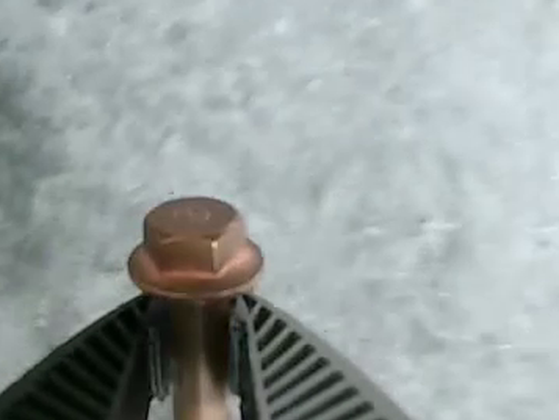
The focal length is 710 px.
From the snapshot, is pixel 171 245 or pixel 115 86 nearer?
pixel 171 245

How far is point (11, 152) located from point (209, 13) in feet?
0.272

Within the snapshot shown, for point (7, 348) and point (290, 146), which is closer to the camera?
point (7, 348)

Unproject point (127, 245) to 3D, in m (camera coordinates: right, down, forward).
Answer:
(-0.042, 0.010, 0.190)

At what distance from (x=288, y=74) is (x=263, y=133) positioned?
26 millimetres

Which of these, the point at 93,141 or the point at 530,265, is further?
the point at 530,265

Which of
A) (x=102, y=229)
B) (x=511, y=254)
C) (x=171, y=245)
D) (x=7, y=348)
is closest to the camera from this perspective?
(x=171, y=245)

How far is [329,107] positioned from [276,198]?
44 mm

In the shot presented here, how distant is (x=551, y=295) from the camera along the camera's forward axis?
0.319m

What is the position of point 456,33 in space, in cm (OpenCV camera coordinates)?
(7.3, -7.4, 30.7)

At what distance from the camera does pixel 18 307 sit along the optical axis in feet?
0.549

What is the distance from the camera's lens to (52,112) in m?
0.182

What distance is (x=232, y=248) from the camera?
0.121 metres

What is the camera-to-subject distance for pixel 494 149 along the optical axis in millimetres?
311

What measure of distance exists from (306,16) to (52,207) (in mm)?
121

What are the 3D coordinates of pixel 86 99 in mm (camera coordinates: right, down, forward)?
(-53, -30, 190)

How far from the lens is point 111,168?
191 mm

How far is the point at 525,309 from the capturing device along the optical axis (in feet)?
1.001

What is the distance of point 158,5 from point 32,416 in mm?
147

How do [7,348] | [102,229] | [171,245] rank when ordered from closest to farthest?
[171,245] → [7,348] → [102,229]

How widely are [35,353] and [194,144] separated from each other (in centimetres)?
7.7

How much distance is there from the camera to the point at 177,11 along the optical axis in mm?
215

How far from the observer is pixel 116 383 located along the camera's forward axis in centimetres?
10.5
